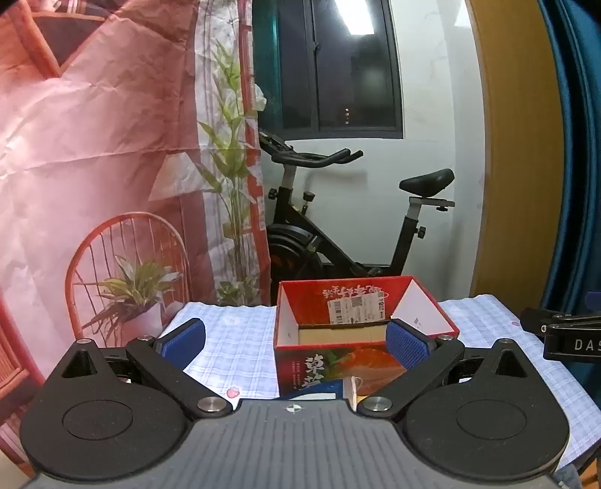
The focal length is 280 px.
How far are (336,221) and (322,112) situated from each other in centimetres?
65.4

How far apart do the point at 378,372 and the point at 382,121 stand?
1391 mm

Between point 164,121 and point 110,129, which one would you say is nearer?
point 110,129

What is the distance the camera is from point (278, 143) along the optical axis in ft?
4.16

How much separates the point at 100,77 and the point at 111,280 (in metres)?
0.47

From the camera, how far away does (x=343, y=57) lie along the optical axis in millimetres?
1335

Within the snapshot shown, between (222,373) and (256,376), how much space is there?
6.9 centimetres

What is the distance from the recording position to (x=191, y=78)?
2.268 ft

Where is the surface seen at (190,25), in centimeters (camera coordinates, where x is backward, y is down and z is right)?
(-61.4, -71.6, -32.7)

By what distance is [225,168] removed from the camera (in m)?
0.93

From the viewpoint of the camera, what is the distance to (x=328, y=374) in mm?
417

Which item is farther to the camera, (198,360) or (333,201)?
(333,201)

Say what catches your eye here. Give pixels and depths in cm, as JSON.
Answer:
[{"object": "pale checked cloth", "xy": [233, 339], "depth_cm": 62.7}, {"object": "black exercise bike", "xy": [326, 246], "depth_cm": 130.3}, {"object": "open red strawberry-print cardboard box", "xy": [361, 301], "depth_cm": 61.8}]

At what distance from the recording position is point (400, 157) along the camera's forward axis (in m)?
1.31

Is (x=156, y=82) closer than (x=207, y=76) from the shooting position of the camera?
Yes

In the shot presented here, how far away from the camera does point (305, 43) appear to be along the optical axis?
4.520ft

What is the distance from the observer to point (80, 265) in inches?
18.13

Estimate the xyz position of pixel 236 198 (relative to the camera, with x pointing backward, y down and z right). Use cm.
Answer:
(-101.6, -21.1, -21.8)
